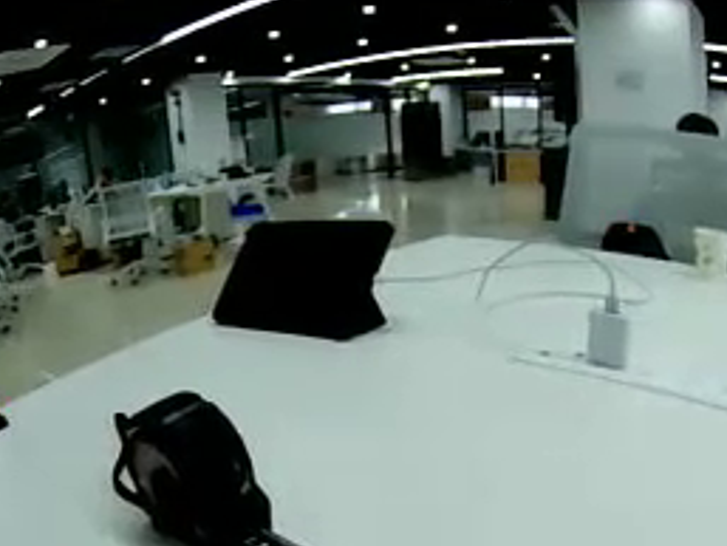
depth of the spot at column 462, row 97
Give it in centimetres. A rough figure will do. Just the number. 567
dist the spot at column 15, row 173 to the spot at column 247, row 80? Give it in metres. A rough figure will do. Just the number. 2.49
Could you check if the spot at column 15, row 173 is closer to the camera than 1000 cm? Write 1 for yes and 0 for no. 1
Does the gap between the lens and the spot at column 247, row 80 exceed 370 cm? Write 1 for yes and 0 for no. 1
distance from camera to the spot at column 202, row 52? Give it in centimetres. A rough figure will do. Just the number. 570
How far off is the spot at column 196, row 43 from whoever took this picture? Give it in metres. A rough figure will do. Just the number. 5.61
